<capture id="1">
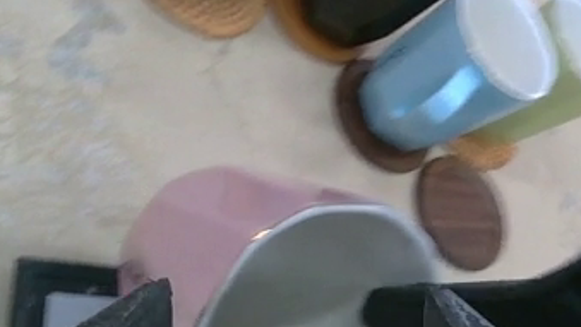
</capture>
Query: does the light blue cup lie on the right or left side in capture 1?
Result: Right.
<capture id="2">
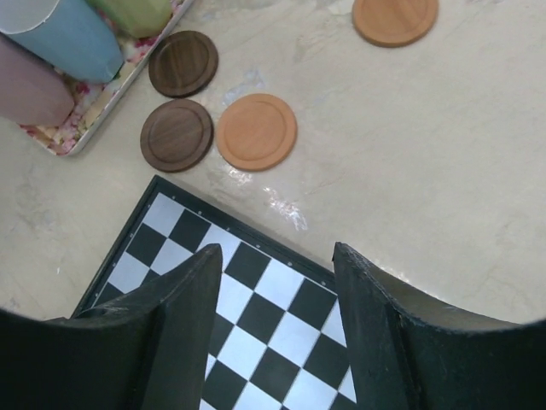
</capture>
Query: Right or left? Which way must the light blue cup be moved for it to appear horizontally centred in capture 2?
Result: Right.
